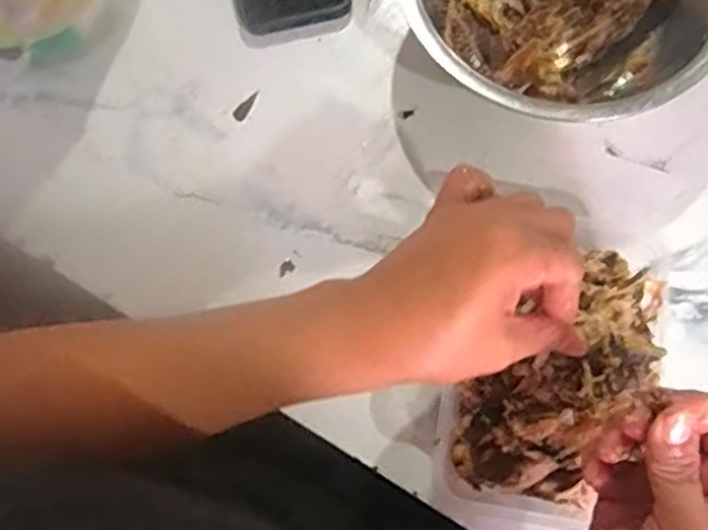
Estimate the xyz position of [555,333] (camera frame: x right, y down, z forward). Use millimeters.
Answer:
(96, 33, 351)

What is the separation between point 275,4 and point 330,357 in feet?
0.997

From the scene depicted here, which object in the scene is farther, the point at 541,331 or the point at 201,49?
the point at 201,49

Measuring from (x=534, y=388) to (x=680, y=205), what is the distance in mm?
177

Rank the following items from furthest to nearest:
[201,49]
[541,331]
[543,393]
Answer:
[201,49]
[543,393]
[541,331]

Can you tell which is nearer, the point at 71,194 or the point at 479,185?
the point at 479,185

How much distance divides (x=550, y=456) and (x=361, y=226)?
0.185 meters

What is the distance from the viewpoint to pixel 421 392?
0.450 meters

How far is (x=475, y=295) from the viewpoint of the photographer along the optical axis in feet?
1.040

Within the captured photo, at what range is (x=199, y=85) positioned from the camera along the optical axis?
518 mm

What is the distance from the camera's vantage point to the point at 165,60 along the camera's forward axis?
52.4cm

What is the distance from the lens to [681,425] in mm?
297

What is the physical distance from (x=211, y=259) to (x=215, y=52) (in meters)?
0.152

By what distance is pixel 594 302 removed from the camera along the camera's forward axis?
391mm

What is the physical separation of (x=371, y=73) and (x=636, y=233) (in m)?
0.210

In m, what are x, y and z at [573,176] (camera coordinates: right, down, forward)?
(0.147, -0.060, 0.485)

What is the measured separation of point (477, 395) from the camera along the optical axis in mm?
419

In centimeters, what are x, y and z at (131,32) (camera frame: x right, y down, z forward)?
(-15.4, -16.2, 53.0)

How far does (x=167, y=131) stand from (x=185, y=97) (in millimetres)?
27

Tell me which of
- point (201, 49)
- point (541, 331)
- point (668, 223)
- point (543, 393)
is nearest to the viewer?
point (541, 331)

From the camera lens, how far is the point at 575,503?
40.2 cm

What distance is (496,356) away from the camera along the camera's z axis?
13.13 inches

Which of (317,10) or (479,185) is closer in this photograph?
(479,185)
